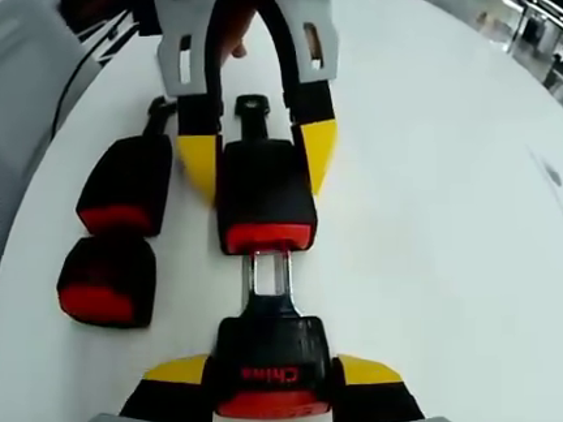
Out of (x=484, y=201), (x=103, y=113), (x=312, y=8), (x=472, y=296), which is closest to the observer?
(x=312, y=8)

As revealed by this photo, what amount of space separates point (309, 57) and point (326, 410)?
17.5 centimetres

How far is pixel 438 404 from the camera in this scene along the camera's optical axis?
0.373 feet

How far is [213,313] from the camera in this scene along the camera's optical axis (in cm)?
13.9

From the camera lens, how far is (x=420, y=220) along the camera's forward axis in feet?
0.60

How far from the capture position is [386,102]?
26.8 cm

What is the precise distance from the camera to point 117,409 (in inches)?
3.93

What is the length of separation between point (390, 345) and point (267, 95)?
23.3cm

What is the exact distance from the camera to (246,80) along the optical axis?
0.27m

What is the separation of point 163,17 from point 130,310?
0.489 ft

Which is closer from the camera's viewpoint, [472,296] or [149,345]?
[149,345]

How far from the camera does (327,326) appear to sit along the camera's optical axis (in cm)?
14.0

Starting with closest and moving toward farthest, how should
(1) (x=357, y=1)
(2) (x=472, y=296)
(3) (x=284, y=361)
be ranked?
(3) (x=284, y=361), (2) (x=472, y=296), (1) (x=357, y=1)

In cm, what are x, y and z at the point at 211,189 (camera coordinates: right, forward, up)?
(-4.1, 15.9, 1.3)

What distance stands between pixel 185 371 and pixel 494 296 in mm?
206

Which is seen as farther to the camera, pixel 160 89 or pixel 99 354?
pixel 160 89

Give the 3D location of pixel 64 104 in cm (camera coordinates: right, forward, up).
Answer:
(-26.1, 24.4, 13.6)

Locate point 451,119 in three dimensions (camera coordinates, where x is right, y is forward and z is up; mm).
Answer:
(203, 272, 110)

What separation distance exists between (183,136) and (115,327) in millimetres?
114

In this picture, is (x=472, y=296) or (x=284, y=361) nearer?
(x=284, y=361)

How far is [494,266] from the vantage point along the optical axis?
168 millimetres

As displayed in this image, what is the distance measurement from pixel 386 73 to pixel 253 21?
0.25 meters

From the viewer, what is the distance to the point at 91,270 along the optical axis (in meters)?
0.11
